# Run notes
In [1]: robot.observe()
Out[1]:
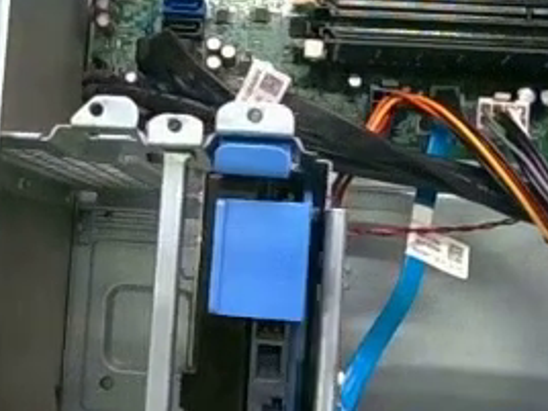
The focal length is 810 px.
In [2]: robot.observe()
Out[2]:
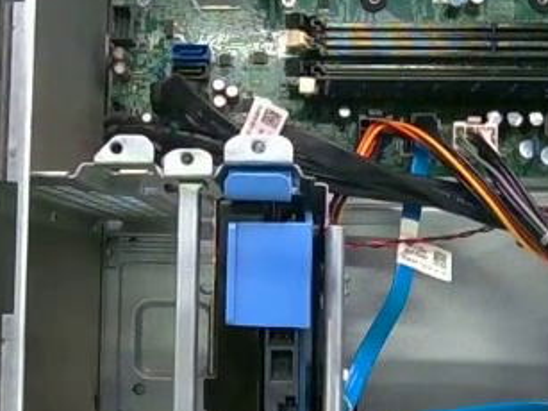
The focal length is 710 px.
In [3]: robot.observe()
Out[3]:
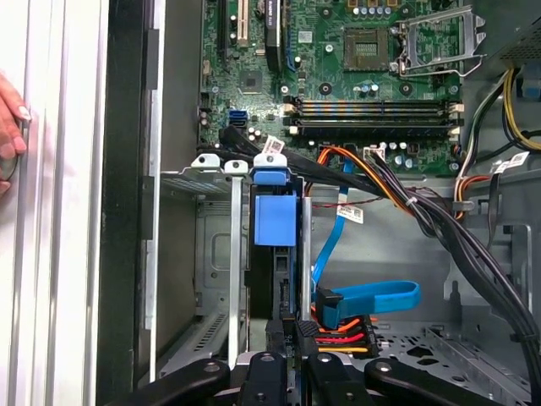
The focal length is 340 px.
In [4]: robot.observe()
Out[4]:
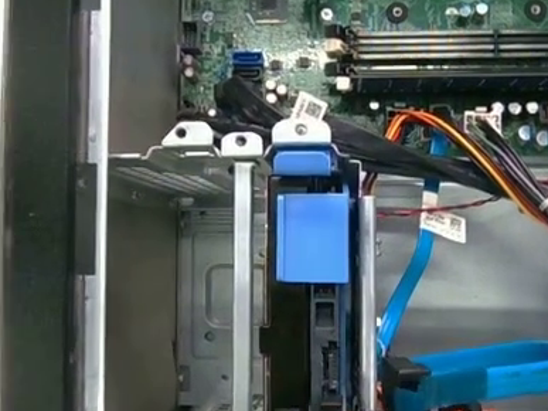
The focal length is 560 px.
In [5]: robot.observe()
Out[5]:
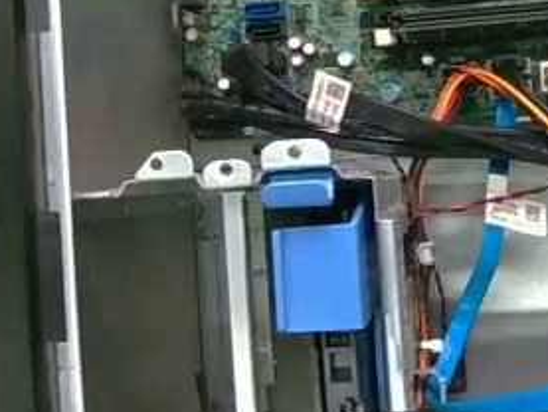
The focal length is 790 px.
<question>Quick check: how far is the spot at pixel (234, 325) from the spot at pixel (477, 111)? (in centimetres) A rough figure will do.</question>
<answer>15</answer>
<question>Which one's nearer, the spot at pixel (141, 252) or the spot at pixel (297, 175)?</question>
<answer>spot at pixel (297, 175)</answer>
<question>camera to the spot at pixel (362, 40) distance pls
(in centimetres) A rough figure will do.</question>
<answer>34</answer>
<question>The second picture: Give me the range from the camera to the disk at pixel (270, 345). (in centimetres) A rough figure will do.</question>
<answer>18</answer>
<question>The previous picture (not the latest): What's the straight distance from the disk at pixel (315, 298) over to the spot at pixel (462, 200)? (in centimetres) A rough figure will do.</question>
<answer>13</answer>
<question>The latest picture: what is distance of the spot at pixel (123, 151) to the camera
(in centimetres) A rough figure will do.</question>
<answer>28</answer>
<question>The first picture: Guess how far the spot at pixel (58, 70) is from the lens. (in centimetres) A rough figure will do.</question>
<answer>28</answer>
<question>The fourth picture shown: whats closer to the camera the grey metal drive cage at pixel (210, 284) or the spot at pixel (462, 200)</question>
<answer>spot at pixel (462, 200)</answer>
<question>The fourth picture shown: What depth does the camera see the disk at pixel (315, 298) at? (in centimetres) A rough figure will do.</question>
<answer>17</answer>
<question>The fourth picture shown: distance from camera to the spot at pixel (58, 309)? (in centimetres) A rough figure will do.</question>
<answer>16</answer>
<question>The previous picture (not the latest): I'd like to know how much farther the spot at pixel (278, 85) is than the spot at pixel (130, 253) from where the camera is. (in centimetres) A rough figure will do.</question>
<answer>7</answer>
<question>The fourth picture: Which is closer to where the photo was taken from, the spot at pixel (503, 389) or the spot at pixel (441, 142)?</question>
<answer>spot at pixel (503, 389)</answer>
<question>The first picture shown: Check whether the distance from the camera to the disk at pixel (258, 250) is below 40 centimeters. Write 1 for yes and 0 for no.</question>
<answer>1</answer>
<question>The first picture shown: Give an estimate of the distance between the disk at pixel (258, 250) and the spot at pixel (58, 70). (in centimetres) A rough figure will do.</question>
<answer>14</answer>
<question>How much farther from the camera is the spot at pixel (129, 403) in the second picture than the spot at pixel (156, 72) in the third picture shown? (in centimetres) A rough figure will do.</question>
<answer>16</answer>
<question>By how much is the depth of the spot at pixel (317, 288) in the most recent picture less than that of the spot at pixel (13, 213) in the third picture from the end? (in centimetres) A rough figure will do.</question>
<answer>16</answer>
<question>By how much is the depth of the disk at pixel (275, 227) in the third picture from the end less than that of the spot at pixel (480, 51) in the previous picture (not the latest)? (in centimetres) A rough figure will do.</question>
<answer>12</answer>
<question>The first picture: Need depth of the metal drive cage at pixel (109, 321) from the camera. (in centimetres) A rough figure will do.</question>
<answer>34</answer>
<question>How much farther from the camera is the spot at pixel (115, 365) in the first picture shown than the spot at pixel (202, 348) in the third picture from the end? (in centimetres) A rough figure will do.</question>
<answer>11</answer>
